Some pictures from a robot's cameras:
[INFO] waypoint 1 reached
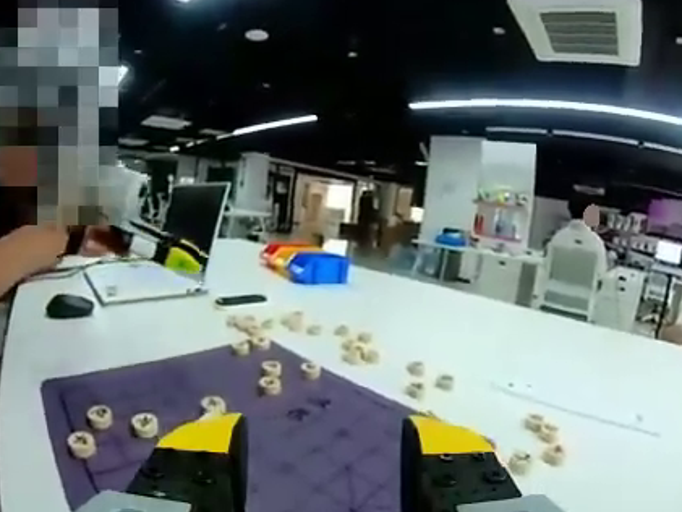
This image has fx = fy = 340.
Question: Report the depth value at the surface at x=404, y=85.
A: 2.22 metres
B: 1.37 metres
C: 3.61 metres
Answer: C

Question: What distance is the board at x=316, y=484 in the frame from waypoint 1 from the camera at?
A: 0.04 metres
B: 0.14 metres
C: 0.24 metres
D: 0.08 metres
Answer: C

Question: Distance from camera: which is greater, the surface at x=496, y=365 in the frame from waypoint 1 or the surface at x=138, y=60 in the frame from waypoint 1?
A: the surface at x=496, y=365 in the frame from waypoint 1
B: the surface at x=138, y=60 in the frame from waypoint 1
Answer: B

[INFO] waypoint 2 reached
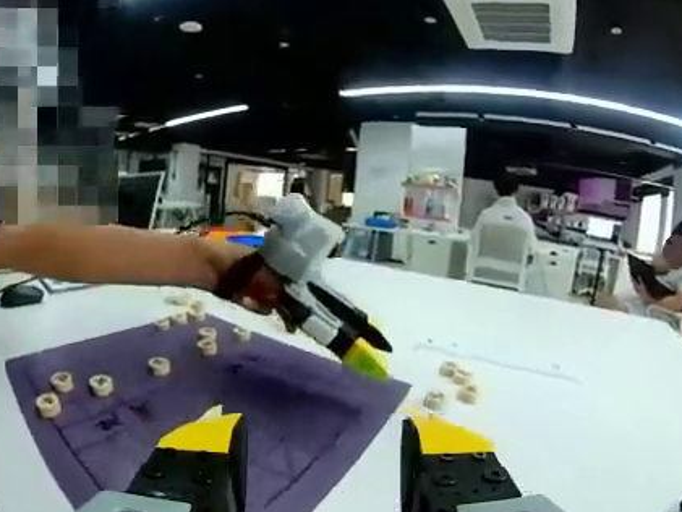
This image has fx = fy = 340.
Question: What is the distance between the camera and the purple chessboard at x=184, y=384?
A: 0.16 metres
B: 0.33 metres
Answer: B

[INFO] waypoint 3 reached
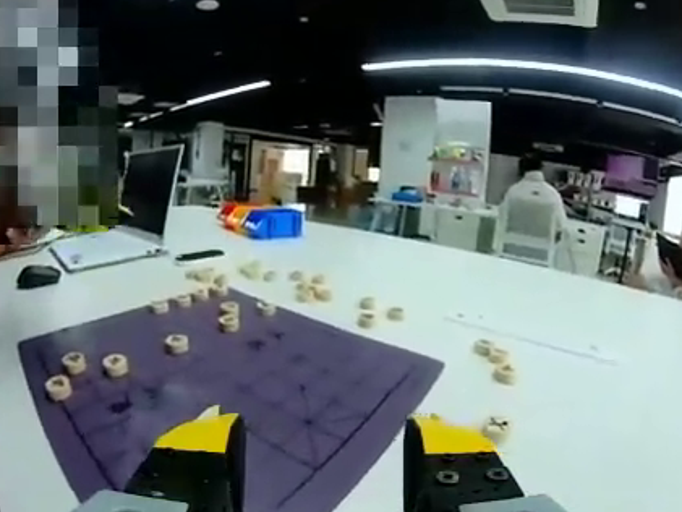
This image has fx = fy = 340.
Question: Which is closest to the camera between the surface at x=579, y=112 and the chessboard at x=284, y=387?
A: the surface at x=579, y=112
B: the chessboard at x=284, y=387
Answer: B

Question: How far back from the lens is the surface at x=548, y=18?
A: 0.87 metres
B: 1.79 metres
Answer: B

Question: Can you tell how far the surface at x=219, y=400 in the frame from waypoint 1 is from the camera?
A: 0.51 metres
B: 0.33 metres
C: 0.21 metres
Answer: B

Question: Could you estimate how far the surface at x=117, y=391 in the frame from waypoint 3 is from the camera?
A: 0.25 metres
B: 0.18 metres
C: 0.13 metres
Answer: A

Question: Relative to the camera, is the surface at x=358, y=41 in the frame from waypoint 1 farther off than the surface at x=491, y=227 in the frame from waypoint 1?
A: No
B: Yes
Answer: A

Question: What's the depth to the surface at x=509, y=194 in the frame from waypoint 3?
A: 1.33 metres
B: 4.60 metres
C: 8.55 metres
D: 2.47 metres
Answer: D

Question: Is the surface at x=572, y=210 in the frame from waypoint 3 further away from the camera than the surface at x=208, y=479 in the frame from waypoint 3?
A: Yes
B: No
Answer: A

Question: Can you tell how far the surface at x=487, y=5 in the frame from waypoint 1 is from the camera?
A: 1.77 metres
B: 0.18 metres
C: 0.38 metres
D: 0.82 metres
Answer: A

